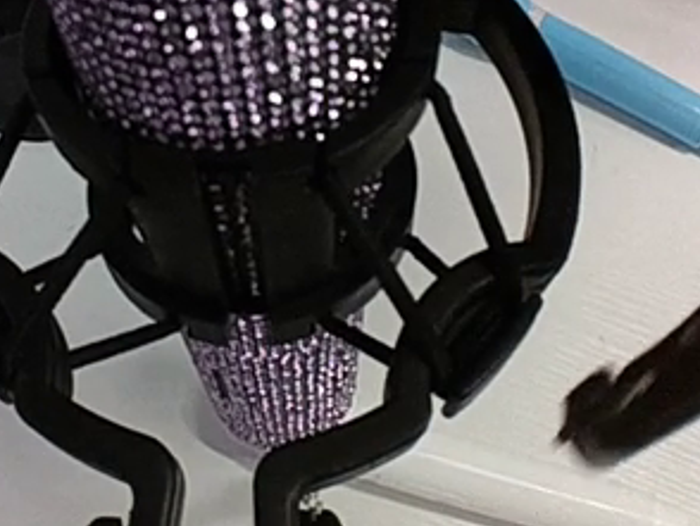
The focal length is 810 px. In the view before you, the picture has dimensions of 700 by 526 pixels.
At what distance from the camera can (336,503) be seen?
0.391m

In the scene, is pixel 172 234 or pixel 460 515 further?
pixel 460 515

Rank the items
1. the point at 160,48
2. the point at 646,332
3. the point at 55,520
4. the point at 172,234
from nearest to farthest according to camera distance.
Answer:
1. the point at 160,48
2. the point at 172,234
3. the point at 55,520
4. the point at 646,332

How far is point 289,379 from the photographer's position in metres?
0.130

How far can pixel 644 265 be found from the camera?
464 mm

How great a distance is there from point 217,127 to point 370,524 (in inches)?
13.32

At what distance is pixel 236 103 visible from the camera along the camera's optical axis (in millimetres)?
80

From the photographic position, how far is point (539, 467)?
1.248ft

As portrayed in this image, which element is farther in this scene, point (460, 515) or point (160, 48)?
point (460, 515)

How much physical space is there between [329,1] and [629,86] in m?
0.461

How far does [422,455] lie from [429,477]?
1.1 centimetres

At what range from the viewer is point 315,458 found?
88 millimetres

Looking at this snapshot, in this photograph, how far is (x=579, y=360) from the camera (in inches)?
17.14

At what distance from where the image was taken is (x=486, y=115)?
1.655 ft

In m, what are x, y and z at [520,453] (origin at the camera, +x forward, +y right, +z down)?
(0.408, 0.089, 0.099)

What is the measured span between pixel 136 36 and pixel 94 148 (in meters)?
0.017

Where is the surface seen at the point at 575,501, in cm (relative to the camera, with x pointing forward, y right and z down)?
(37.4, 11.0, 11.6)

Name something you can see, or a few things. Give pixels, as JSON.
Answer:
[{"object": "ring cradle", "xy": [501, 205]}]
